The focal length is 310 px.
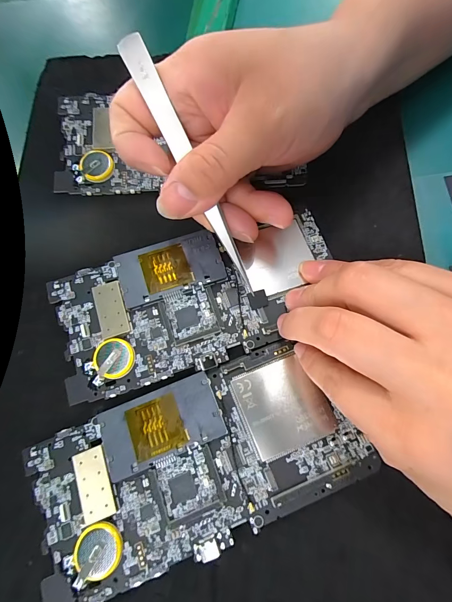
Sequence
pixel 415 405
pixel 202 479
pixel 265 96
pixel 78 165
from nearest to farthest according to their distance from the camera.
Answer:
pixel 415 405 < pixel 265 96 < pixel 202 479 < pixel 78 165

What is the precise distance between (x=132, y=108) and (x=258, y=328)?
0.120 meters

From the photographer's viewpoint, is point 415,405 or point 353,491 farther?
point 353,491

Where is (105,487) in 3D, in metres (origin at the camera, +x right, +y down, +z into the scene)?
(-0.055, 0.085, 0.141)

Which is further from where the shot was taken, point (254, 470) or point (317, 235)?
point (317, 235)

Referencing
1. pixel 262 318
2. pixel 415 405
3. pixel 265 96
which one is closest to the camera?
pixel 415 405

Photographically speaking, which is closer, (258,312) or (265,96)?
(265,96)

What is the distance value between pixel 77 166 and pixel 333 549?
0.244 m

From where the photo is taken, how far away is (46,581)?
0.433ft

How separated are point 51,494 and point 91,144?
19.5cm

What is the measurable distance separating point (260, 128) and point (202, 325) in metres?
0.097

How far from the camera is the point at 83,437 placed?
5.99 inches

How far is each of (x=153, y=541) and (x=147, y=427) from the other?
47mm

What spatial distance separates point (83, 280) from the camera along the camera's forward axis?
17.3 centimetres

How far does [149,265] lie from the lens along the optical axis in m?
0.173

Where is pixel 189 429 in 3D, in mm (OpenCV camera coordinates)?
(-17, 62, 150)

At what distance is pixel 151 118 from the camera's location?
139 mm

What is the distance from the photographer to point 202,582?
0.136 metres

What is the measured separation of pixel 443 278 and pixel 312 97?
89 mm

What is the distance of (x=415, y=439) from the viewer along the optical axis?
0.333 ft

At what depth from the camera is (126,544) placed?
13.6 cm

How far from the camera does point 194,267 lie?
0.569 ft

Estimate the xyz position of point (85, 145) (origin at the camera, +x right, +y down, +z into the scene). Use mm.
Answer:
(-88, -98, 196)
